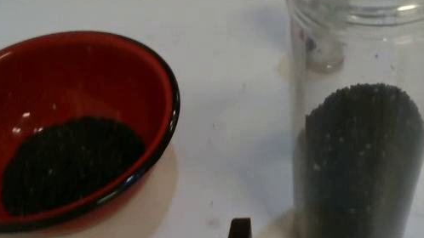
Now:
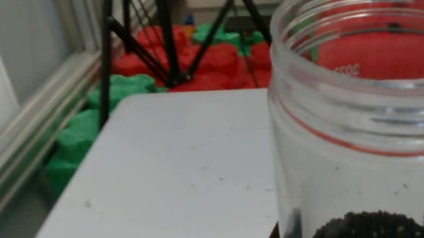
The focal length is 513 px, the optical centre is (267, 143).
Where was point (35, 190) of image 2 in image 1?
out of view
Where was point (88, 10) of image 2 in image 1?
out of view
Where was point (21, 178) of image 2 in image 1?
out of view
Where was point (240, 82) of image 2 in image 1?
out of view
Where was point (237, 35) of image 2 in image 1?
out of view
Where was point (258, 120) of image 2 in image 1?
out of view
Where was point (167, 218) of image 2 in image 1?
out of view
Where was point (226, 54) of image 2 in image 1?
out of view
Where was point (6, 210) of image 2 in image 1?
out of view
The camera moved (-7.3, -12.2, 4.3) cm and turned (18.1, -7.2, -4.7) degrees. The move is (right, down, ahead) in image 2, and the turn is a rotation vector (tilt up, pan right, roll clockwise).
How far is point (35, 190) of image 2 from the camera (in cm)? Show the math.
In image 1: out of view, so can't triangulate
Depth ~ 94.4 cm
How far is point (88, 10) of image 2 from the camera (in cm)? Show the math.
In image 1: out of view, so can't triangulate
Depth ~ 108.6 cm
